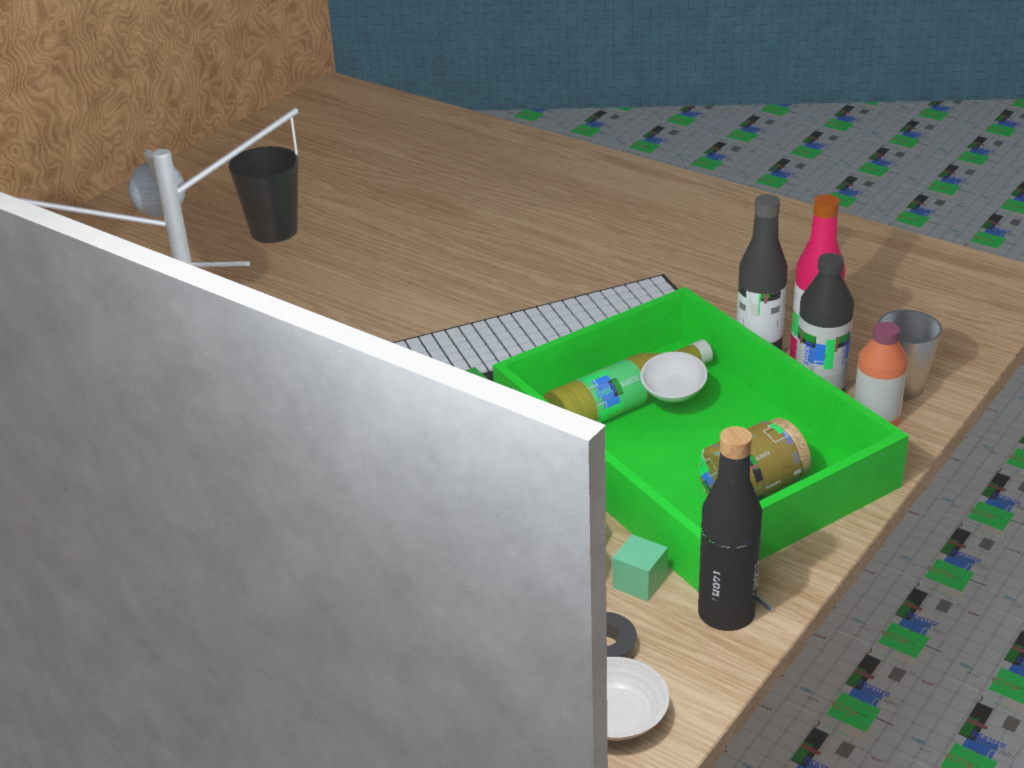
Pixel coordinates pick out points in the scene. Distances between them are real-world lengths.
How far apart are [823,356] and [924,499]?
0.999 metres

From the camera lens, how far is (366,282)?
216.0 centimetres

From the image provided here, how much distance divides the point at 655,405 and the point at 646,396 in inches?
1.28

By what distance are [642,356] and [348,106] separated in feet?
3.323

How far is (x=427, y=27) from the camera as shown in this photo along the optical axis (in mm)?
4023

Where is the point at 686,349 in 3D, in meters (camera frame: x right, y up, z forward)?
(0.220, 0.044, 1.901)

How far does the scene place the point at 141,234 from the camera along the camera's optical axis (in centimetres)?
230.4

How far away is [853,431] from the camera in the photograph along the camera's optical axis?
1759 mm

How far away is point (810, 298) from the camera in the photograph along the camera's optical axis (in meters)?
1.807

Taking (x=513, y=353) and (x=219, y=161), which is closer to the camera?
(x=219, y=161)

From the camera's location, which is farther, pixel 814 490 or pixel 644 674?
pixel 814 490

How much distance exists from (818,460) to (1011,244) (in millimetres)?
1888

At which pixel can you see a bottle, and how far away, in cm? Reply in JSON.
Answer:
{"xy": [730, 539], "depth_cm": 148.8}

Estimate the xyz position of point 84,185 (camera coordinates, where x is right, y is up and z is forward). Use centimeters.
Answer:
(-67.7, 31.5, 238.7)

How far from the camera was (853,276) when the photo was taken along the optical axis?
2117mm

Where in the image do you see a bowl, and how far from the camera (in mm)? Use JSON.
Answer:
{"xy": [674, 376], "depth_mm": 1853}

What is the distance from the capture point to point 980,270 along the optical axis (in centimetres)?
211.6

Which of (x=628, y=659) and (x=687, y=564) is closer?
(x=628, y=659)

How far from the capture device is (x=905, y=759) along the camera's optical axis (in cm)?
224.4
